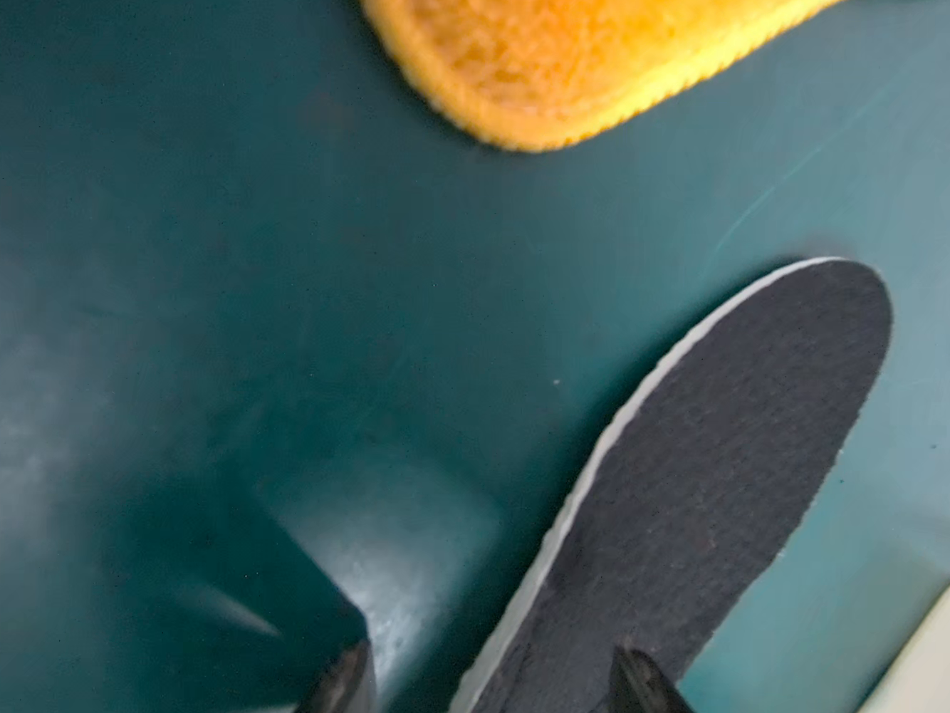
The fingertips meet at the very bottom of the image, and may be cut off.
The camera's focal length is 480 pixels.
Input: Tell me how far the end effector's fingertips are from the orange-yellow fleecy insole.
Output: 10.1 cm
